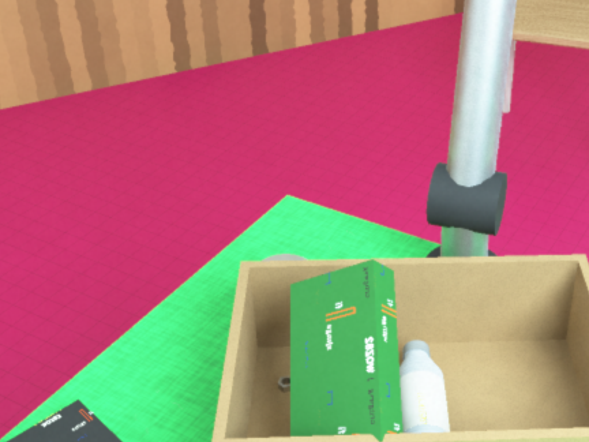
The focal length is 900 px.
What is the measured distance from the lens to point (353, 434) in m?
0.80

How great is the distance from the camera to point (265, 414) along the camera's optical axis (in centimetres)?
97.3

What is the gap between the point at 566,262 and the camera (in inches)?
38.13

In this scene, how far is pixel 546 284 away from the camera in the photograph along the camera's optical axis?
3.239 ft

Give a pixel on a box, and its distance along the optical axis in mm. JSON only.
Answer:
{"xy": [345, 354], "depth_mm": 834}

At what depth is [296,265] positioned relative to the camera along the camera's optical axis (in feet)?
3.24

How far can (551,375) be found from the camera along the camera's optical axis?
3.239 ft

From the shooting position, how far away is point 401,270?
3.232 ft

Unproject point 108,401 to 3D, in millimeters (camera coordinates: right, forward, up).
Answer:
(-197, 1009, -194)

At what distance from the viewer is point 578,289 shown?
966mm
